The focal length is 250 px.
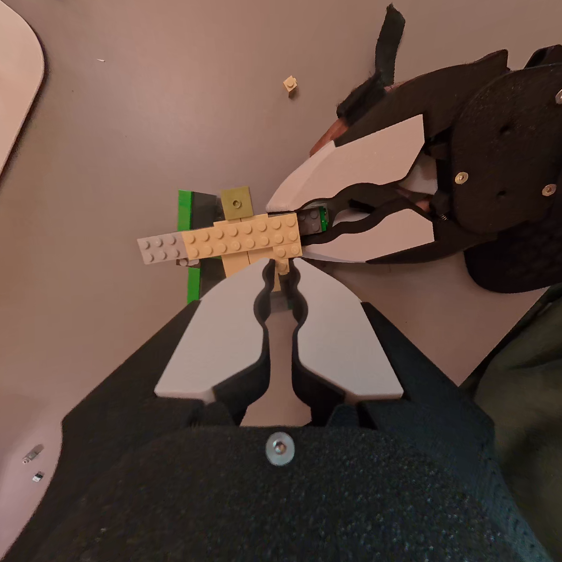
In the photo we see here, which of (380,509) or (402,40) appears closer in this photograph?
(380,509)

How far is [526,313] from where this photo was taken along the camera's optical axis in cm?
27.5

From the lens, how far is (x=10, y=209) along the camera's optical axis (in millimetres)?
222

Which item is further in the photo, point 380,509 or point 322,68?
point 322,68

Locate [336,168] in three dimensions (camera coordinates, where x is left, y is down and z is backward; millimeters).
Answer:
(-30, -60, -130)

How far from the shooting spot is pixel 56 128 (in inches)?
8.04

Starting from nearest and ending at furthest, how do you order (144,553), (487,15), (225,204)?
(144,553) < (225,204) < (487,15)

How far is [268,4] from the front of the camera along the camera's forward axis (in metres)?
0.18

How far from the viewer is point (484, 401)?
0.865ft

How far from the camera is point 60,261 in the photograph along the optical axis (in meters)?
0.24

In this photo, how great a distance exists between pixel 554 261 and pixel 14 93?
1.566ft

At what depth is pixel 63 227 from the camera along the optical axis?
0.747 feet

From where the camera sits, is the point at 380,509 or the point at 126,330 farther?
the point at 126,330

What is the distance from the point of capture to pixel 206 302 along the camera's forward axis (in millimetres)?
94

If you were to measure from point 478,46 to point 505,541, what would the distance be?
0.30 m

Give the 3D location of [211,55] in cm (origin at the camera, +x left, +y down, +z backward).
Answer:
(5.4, -17.6, -19.2)

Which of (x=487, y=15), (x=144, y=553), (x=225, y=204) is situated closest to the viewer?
(x=144, y=553)

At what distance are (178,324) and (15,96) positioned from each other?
259 mm

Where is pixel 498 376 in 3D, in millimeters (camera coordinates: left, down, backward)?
(-231, 102, -261)

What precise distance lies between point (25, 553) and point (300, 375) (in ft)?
0.19

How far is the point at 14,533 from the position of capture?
0.34 m

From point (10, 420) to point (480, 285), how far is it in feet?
1.75
